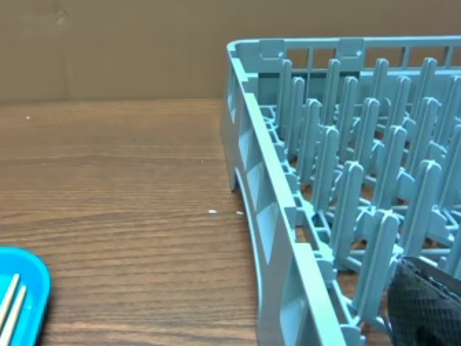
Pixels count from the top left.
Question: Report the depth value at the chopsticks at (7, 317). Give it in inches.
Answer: 11.8 in.

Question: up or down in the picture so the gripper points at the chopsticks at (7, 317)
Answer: Down.

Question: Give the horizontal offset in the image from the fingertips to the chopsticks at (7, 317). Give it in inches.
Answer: Left: 4.5 in.

